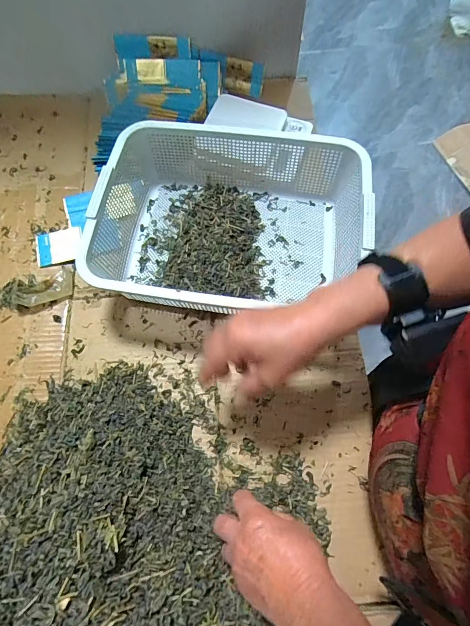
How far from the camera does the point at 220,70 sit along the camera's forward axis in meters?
0.621

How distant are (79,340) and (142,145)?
0.301m

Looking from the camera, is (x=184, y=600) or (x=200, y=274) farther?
(x=200, y=274)

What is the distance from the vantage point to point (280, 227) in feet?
1.805

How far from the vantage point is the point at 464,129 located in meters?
1.664

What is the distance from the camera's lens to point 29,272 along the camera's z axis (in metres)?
0.540

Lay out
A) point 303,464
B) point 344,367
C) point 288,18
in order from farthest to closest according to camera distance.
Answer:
point 288,18, point 344,367, point 303,464

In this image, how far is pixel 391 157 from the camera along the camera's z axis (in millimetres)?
1630

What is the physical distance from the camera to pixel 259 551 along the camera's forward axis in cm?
32.6

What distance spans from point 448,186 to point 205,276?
59.93 inches

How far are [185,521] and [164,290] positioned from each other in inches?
10.03

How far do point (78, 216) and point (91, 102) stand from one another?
262 mm

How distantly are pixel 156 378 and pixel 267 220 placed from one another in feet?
0.948

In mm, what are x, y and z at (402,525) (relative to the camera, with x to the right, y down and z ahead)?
(147, 186, 317)

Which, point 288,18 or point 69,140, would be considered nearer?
point 69,140

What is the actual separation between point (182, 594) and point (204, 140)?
0.545 meters

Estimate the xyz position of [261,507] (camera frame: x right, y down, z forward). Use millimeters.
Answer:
(26, 195, 360)

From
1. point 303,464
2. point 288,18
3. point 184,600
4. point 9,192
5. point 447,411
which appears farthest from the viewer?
point 288,18

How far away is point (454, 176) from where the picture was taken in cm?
158.6

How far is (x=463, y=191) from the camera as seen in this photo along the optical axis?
1535mm

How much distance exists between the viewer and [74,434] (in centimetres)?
40.0

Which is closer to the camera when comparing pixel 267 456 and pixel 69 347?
pixel 267 456

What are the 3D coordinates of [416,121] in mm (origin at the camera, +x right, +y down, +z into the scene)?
(866, -919, 1710)
